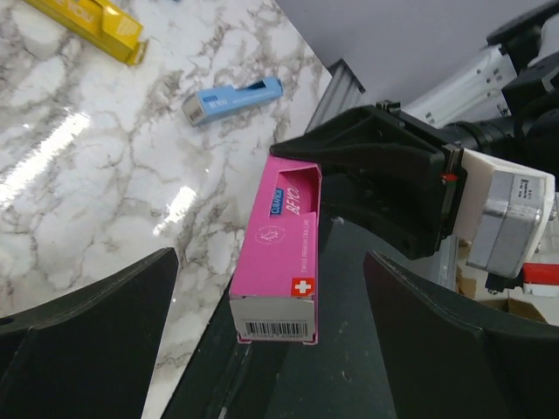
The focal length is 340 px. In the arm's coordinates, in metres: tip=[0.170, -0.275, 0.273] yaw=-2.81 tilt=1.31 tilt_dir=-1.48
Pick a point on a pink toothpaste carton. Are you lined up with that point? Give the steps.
Pink toothpaste carton: at (281, 253)
Where the gripper would land if lowered vertically: (254, 260)
Gap right in the image ~ 0.012 m
Gap up in the image ~ 0.003 m
Image right, in the arm's axes = (cos(yaw), sin(yaw)) = (cos(-2.81), sin(-2.81)) = (-0.946, -0.326)
Image up, in the arm's axes = (-sin(yaw), cos(yaw)) = (0.326, -0.946)
Move = gap right * image right + gap up * image up = 0.012 * (-0.946, -0.326) + 0.003 * (0.326, -0.946) = (-0.010, -0.007) m
Target = tip + move = (0.170, -0.275) + (-0.010, -0.007) = (0.160, -0.282) m
Length of the move = sqrt((-0.010)**2 + (-0.007)**2) = 0.012 m
Lined up (within 0.02 m)? 0.012 < 0.02, so yes
